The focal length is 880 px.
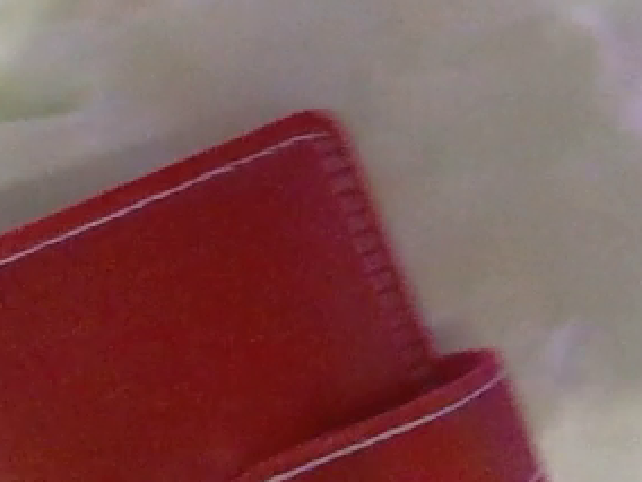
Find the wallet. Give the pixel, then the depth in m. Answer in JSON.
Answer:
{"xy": [159, 435], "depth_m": 0.119}

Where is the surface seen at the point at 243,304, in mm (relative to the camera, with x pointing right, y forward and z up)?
(-10, 118, -8)

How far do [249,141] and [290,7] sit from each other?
22mm

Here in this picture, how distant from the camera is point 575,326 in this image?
134 mm

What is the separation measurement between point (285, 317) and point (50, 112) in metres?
0.044

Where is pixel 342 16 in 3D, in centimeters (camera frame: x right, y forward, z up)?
(0.3, 12.6, 3.2)

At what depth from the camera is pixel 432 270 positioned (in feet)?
0.433

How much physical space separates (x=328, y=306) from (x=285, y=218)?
0.044ft

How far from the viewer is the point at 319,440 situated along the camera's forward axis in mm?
118

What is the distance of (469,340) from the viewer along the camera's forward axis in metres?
0.134

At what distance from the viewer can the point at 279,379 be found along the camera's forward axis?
120mm

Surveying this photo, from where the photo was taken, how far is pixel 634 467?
0.138 metres

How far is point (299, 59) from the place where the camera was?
4.99 inches

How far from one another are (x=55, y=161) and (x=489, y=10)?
0.215 feet

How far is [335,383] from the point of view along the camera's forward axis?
0.121m
